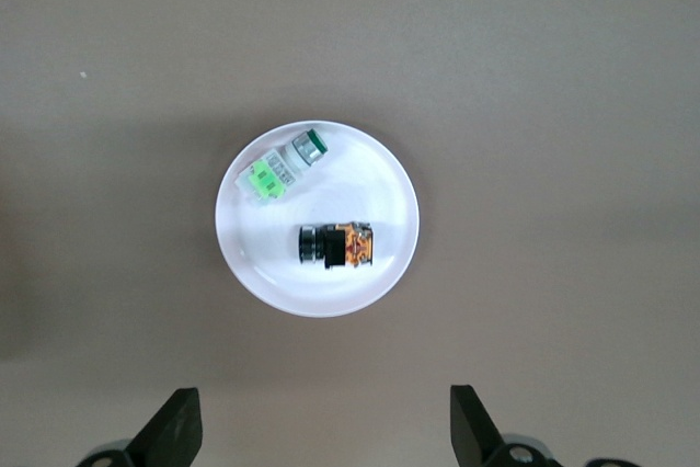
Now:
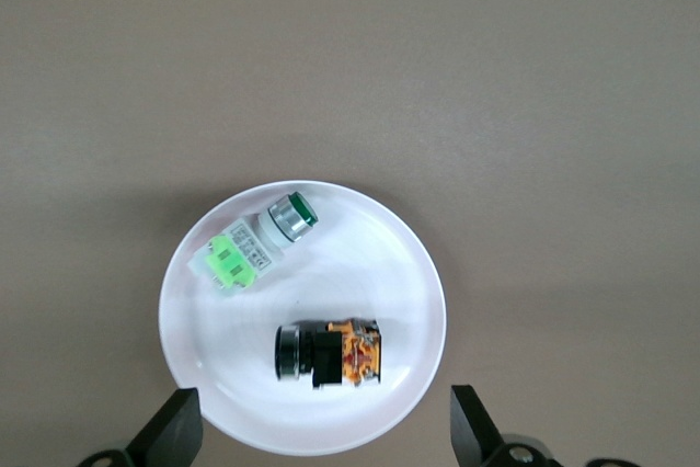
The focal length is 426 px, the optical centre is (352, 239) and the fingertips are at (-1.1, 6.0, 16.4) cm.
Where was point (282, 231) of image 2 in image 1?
[302, 158]
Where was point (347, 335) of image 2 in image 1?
[349, 232]
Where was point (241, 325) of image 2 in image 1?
[272, 225]
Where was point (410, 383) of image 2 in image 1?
[393, 267]
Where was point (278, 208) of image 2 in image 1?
[300, 141]
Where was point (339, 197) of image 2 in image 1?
[343, 133]
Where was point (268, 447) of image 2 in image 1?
[293, 311]
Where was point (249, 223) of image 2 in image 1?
[279, 151]
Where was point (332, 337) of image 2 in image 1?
[338, 233]
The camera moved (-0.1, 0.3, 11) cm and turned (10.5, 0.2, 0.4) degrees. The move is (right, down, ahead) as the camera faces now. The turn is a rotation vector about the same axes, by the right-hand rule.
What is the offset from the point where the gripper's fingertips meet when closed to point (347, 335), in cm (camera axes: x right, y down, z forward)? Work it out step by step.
Same point in image 1: (349, 232)
Lens distortion: small
Without the rotation = (349, 232) rotated by (-10.5, -0.2, -0.4) degrees = (348, 311)
Parallax in y = 311 - 335 = -24 px
Pixels from centre = 311 - 239 = 72 px
Depth = (focal length * move down - pixels from centre * move ahead) / parallax = (426 * 0.3 - 72 * 11) / (-24) = (127.8 - 792) / (-24) = -664.2 / (-24) = 27.7 cm
Right of the camera = (x - centre x) * depth / focal length = (347 - 352) * 27.7 / 426 = -0.3 cm
Down from the camera = (y - centre y) * depth / focal length = (335 - 239) * 27.7 / 426 = 6.2 cm
Offset = (right, down, depth) - fingertips = (-0.3, 6.2, 27.7) - (-1.1, 6.0, 16.4) = (0.8, 0.2, 11.3) cm
If I closed now, would that point be between the fingertips? no
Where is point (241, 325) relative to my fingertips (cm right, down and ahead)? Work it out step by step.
Same point in image 1: (272, 225)
Lens distortion: small
Without the rotation = (272, 225) rotated by (-10.5, -0.2, -0.4) degrees = (270, 304)
Parallax in x = 270 - 241 = 29 px
Pixels from centre = 270 - 352 = -82 px
Depth = (focal length * move right - pixels from centre * move ahead) / parallax = (426 * (-0.1) - (-82) * 11) / 29 = (-42.6 - (-902)) / 29 = 859.4 / 29 = 29.6 cm
Right of the camera = (x - centre x) * depth / focal length = (241 - 352) * 29.6 / 426 = -7.7 cm
Down from the camera = (y - centre y) * depth / focal length = (325 - 239) * 29.6 / 426 = 6.0 cm
Offset = (right, down, depth) - fingertips = (-7.7, 6.0, 29.6) - (-1.1, 6.0, 16.4) = (-6.6, 0.0, 13.2) cm
If I closed now, would that point be between the fingertips? no
